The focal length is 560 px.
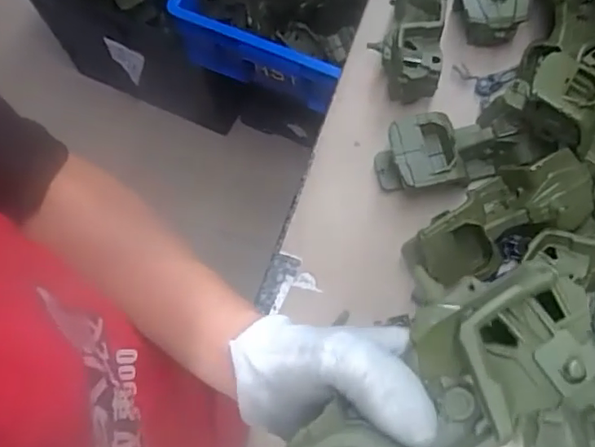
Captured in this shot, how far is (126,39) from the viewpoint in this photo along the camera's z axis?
1.271m

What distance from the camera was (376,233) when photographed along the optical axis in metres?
0.675

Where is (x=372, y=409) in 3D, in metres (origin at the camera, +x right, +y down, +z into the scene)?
(0.033, 0.079, 0.236)

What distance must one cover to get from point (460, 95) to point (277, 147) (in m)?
0.829

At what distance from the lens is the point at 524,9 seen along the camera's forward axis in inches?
24.84

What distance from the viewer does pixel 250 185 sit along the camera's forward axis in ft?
5.029

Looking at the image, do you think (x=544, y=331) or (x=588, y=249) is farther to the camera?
(x=588, y=249)

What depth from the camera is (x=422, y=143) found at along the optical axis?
0.569 metres

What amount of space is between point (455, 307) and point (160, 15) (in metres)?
1.134

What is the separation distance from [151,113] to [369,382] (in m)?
1.393

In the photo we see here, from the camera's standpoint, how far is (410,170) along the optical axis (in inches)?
21.90

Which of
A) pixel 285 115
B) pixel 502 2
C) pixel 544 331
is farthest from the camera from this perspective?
pixel 285 115

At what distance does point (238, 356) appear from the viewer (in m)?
0.294

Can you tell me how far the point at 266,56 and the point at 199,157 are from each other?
0.601 metres

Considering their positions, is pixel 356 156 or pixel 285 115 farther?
pixel 285 115

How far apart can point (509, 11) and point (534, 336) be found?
506 mm

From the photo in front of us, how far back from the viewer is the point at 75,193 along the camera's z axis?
358 mm

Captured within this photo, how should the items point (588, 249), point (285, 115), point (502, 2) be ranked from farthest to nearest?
1. point (285, 115)
2. point (502, 2)
3. point (588, 249)

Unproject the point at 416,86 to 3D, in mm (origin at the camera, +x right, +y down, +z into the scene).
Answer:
(130, -148, 601)

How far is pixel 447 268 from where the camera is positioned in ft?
1.771

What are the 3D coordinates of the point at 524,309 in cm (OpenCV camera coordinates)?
(9.6, 3.6, 22.8)

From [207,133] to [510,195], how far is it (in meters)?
1.064
